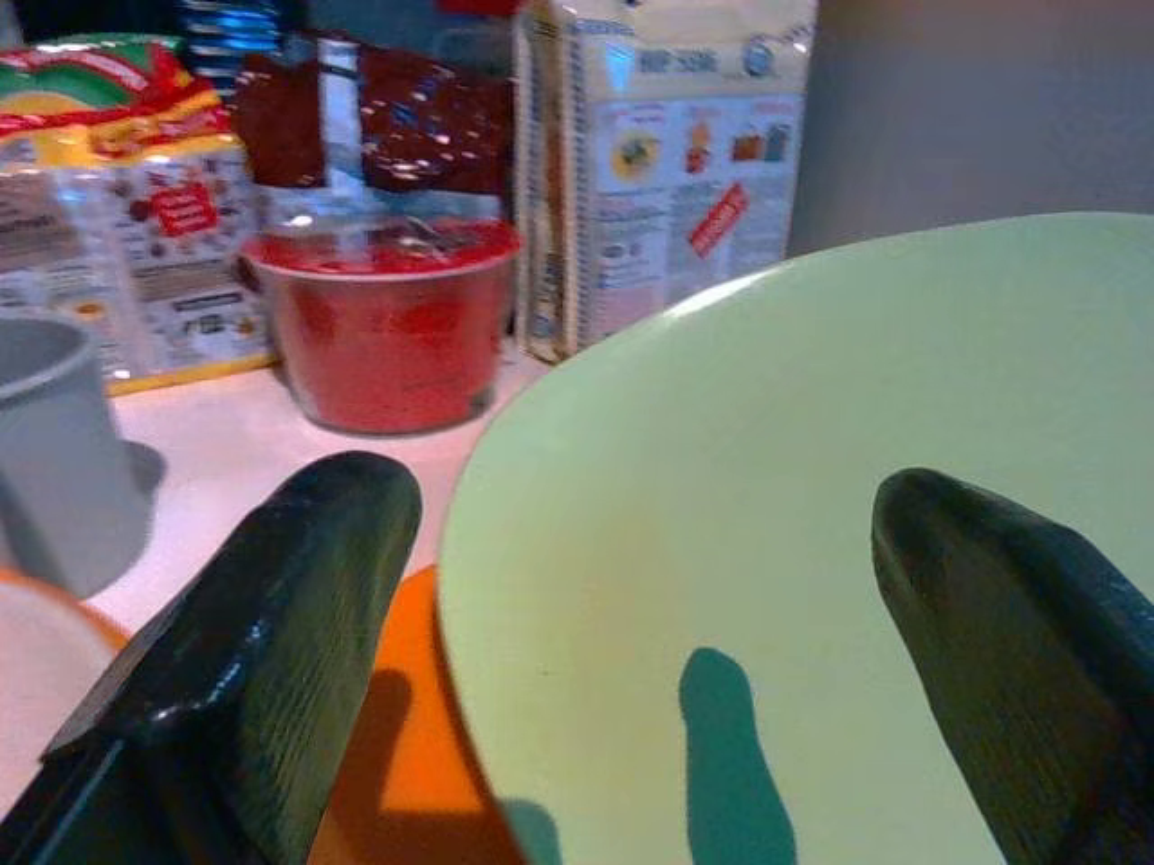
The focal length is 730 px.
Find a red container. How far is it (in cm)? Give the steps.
Position in the image: (386, 323)
Edges: (275, 339), (506, 322)
Size in pixels = sqrt((506 - 275)**2 + (339 - 322)**2) = 232 px
Actual size ~ 10.9 cm
Depth = focal length * actual size / size in pixels = 730 * 10.9 / 232 = 34.3 cm
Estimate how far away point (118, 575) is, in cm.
25.2
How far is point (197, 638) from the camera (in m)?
0.061
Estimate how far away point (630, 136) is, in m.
0.354
